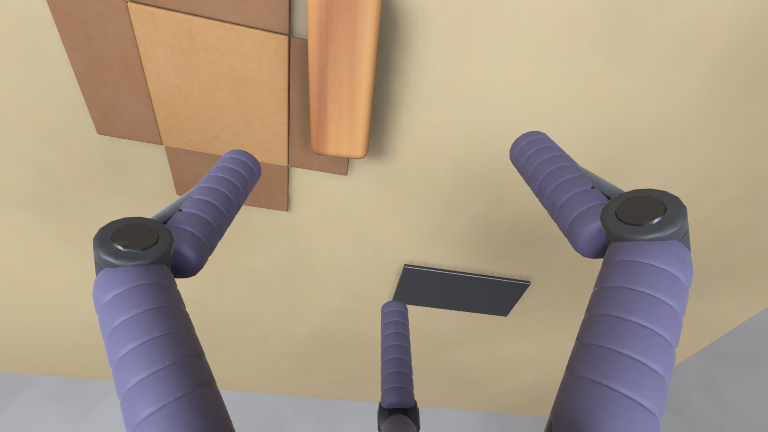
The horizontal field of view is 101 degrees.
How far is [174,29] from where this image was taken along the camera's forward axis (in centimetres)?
24.7

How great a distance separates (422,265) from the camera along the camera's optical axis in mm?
422

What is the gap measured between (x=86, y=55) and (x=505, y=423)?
2.309m

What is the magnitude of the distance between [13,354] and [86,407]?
4.710 feet

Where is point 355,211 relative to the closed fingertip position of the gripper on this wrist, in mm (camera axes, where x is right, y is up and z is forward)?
(-34, 7, 236)

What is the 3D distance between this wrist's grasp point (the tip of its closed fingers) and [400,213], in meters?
0.238

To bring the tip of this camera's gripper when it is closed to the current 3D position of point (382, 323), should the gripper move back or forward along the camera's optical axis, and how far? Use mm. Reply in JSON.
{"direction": "forward", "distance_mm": 25}

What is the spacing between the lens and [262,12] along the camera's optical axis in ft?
0.793

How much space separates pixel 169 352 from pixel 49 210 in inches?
18.30

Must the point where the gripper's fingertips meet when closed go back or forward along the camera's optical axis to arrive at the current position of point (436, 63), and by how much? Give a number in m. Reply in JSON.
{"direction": "forward", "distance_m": 0.138}

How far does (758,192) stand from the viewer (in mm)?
349

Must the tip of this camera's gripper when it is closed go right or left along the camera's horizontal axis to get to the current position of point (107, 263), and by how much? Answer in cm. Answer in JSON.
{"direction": "left", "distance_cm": 5.7}

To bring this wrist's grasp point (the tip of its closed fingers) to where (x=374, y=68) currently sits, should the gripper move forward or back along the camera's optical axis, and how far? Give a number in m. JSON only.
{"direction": "forward", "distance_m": 0.103}

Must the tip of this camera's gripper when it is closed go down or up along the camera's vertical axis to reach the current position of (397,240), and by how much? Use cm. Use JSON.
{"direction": "down", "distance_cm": 2.9}

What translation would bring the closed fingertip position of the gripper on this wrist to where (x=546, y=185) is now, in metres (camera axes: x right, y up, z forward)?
(0.042, 0.010, -0.044)

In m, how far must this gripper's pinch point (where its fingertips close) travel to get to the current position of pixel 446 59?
0.197

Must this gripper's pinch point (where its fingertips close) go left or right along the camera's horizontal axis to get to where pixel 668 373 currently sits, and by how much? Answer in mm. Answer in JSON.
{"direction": "right", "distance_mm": 44}

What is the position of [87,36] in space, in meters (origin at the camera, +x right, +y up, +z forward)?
(-0.235, 0.142, 0.252)

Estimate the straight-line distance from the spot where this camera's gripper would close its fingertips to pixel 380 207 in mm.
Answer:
232

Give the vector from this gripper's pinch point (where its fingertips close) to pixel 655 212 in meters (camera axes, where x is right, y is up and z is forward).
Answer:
(0.051, 0.002, -0.069)
